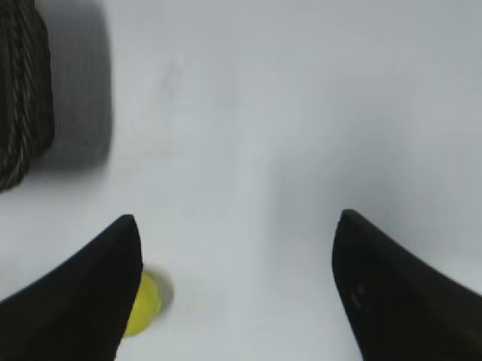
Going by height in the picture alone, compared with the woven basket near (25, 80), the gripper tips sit lower.
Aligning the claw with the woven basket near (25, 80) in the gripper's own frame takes 0.166 metres to the left and 0.013 metres up.
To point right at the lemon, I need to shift 0.081 metres to the left and 0.183 metres down.
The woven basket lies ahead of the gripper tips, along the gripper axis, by 0.204 metres.
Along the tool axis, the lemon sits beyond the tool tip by 0.161 metres.
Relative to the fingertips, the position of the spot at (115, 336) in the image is lower.
